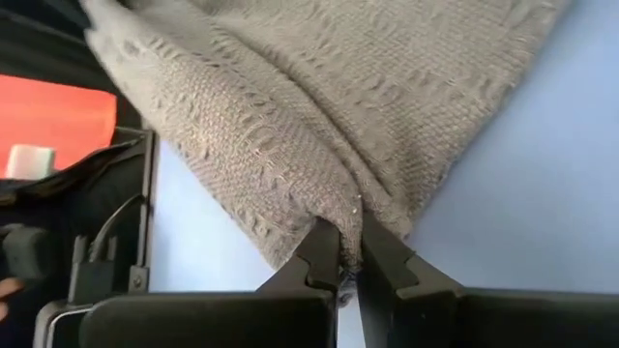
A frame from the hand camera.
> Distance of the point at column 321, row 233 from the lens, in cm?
~8.7 cm.
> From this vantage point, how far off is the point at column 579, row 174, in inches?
~3.6 in.
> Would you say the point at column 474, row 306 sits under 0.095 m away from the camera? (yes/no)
Yes.
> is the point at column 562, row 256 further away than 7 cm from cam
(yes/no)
Yes.
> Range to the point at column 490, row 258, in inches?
~4.0 in.
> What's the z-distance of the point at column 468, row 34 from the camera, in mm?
~126 mm.
